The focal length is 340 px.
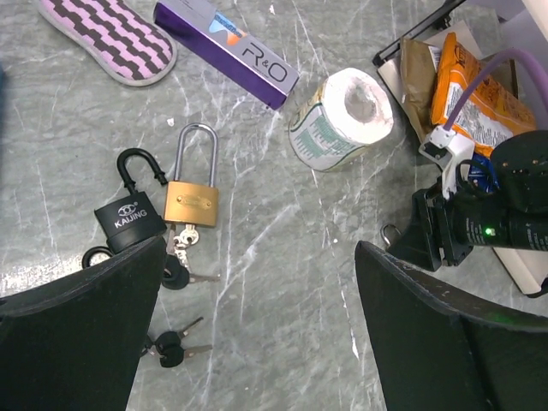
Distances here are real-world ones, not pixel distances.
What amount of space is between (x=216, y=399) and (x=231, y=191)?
0.229m

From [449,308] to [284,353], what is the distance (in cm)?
34.6

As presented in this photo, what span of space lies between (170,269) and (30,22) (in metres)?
0.309

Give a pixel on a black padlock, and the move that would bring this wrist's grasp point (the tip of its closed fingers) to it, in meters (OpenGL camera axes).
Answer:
[129,221], offset (-0.135, 0.004, -0.180)

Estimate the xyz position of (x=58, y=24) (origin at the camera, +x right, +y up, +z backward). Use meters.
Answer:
(-0.230, 0.197, -0.357)

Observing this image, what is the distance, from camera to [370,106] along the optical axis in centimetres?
40.4

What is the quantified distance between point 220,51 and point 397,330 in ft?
1.316

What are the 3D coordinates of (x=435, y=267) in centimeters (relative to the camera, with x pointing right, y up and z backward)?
(19.6, -7.2, -40.3)

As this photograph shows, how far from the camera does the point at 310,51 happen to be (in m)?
0.512

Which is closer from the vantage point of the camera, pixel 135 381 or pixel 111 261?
pixel 111 261

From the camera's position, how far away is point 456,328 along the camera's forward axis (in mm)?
66

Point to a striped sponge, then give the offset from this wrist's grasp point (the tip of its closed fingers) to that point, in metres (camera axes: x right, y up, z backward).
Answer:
[112, 38], offset (-0.175, 0.208, -0.224)

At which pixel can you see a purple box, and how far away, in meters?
(227, 51), 0.407 meters

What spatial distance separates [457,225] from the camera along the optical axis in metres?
0.380

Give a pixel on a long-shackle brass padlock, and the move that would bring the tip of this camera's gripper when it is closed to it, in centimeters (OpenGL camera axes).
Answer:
(193,203), offset (-8.2, 2.2, -22.0)

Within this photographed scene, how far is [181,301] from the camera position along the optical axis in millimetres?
357

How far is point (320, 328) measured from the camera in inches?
16.27

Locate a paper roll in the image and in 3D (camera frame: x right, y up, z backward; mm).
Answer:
(342,120), at (80, 100, -382)

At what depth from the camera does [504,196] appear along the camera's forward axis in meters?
0.319

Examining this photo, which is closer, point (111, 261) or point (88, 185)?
point (111, 261)

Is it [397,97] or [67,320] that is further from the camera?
[397,97]

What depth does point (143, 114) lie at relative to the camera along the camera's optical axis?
0.388 m
